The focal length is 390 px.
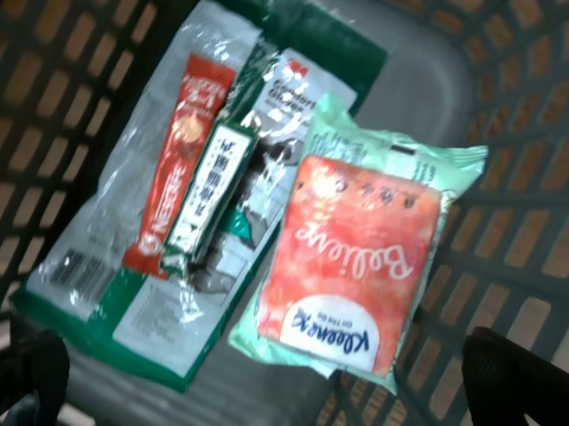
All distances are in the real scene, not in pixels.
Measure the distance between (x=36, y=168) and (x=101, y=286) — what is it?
90 mm

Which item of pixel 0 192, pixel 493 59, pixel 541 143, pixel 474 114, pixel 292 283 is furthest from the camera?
pixel 474 114

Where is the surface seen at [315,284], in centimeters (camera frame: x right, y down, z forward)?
(1.1, 2.7, 14.4)

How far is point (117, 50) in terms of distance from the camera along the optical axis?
24.6 cm

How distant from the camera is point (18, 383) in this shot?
73 mm

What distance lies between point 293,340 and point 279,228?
131mm

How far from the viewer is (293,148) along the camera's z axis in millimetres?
268

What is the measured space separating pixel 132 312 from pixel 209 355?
63 millimetres

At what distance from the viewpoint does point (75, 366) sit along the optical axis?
0.277 metres

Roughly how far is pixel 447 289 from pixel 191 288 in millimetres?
166

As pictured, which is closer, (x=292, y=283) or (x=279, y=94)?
(x=292, y=283)

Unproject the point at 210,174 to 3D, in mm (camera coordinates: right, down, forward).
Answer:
(-48, -25, 245)

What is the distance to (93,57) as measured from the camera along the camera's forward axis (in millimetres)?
230

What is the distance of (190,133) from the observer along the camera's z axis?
0.259 metres

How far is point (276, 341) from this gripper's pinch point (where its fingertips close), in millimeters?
56

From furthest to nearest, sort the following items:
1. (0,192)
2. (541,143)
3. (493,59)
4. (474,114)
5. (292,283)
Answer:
(474,114), (493,59), (0,192), (541,143), (292,283)

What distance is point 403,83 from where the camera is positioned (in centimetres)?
27.6

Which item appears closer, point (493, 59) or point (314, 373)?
point (493, 59)

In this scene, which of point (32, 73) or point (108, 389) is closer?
point (32, 73)

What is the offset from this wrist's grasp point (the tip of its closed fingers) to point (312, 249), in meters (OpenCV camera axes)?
(0.016, -0.021, 0.049)

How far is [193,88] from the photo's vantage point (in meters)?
0.260

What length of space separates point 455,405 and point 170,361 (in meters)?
0.192

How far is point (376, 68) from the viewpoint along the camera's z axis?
0.902 feet

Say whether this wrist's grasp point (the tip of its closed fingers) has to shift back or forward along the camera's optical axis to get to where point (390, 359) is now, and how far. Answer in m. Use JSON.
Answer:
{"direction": "forward", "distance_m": 0.050}

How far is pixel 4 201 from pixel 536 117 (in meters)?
0.292

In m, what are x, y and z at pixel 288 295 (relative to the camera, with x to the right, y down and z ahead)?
(0.001, 0.031, 0.146)

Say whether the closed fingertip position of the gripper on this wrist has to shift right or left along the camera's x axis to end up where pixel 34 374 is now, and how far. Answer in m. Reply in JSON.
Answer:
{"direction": "left", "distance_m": 0.047}
